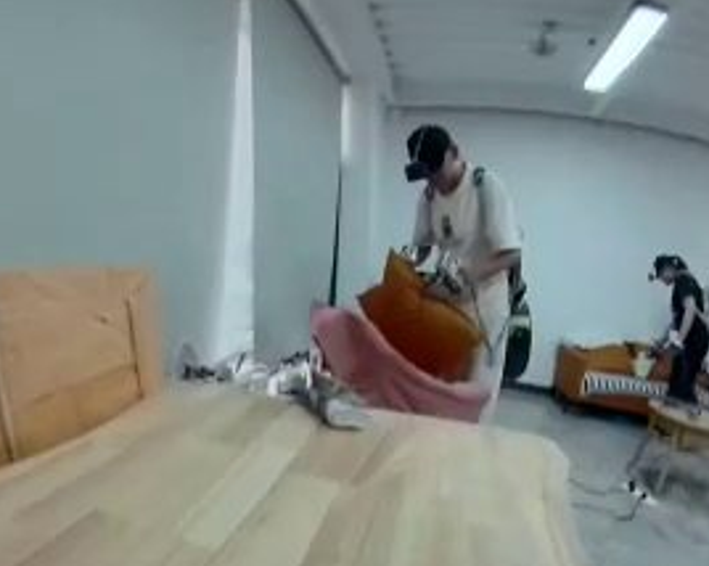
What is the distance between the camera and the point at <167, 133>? The depth is 1.28 meters.
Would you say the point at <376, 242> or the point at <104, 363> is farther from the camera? The point at <376, 242>, I'd say.
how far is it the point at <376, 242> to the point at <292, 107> Somewhere around 1.61 meters.
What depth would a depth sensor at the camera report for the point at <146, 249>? Depth: 1.17 meters.
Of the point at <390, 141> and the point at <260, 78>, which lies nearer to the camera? Should be the point at <260, 78>.
